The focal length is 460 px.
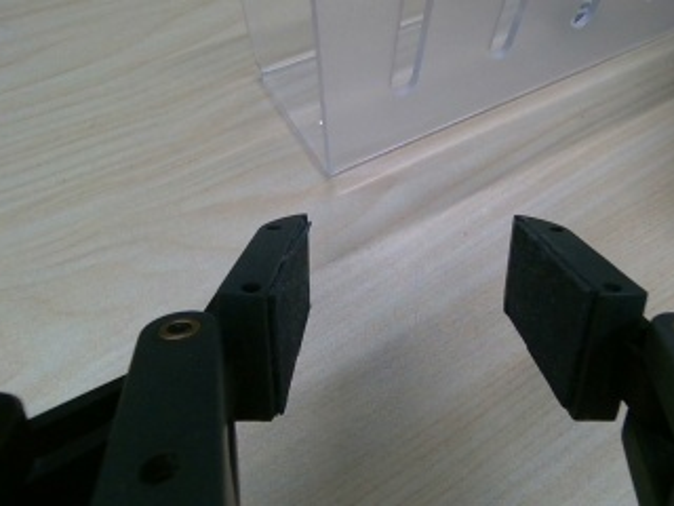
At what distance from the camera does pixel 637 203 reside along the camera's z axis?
155 mm

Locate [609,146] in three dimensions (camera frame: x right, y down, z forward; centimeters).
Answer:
(10.7, -4.2, 16.9)

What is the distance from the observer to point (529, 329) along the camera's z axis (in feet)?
0.305

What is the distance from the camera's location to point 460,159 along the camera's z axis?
168mm

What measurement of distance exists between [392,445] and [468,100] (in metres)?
0.122

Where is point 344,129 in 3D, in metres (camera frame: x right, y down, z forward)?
(0.003, -0.040, 0.148)

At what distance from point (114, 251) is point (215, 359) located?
0.104m

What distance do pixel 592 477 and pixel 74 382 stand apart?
0.465ft

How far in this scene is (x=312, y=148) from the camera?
172 millimetres

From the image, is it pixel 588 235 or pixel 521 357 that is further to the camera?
pixel 588 235

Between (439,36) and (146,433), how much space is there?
0.128 meters

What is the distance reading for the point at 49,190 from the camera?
168 millimetres

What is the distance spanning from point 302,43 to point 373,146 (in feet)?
0.215

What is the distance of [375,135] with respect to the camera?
0.516 ft

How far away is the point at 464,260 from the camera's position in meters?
0.147

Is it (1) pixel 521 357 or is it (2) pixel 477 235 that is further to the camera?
(2) pixel 477 235

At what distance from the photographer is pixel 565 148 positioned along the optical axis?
16.9 cm

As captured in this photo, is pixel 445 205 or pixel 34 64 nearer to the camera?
pixel 445 205

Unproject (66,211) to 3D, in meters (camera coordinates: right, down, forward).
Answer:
(-0.091, -0.014, 0.163)

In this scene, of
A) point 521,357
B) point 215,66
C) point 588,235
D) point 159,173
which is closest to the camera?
point 521,357

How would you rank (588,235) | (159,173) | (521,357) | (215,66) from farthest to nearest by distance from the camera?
1. (215,66)
2. (159,173)
3. (588,235)
4. (521,357)

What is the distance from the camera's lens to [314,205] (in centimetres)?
16.0
